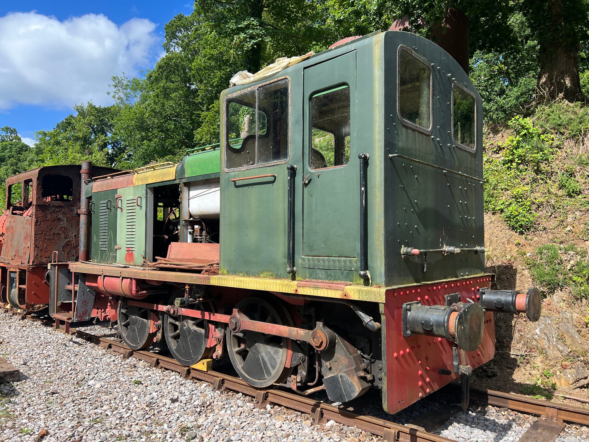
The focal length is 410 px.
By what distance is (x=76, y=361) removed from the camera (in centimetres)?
639

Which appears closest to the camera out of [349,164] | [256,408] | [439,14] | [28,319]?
[349,164]

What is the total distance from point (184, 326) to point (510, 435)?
4103 millimetres

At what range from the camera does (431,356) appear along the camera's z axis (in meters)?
3.92

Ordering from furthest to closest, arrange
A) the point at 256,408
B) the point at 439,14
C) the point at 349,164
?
the point at 439,14, the point at 256,408, the point at 349,164

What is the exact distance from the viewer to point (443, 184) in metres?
4.34

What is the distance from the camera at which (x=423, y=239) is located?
3963mm

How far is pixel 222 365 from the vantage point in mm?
6156

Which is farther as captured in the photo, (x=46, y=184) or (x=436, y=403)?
(x=46, y=184)

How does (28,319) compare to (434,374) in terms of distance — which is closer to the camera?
(434,374)

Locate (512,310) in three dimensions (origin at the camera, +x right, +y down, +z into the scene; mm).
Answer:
(2280, 937, 4301)

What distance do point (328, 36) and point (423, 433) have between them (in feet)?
57.8

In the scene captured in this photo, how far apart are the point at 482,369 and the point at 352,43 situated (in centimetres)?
478

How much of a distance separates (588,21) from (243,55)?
12.4 m

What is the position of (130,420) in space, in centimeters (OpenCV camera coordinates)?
(-171, 209, 431)

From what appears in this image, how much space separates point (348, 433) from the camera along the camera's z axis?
387 centimetres

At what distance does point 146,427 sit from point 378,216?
10.3 feet

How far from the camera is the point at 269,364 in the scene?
15.3 ft

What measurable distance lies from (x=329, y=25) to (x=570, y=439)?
52.8 feet

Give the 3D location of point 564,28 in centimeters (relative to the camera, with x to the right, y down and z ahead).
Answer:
(630, -449, 958)

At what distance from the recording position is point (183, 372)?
5.63 m

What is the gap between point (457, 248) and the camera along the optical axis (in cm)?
430

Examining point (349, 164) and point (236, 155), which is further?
point (236, 155)
